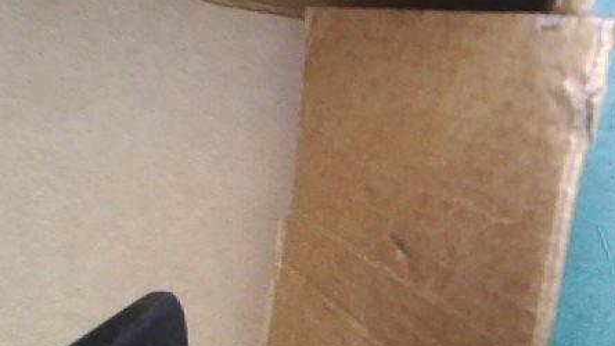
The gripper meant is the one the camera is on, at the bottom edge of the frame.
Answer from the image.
The side offset from the fingertips to the box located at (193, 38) works out to 7.3 cm to the left.
For the jaws to point directly at the box, the camera frame direction is up.
The gripper's remaining advance to be level with the box is 12.5 cm.
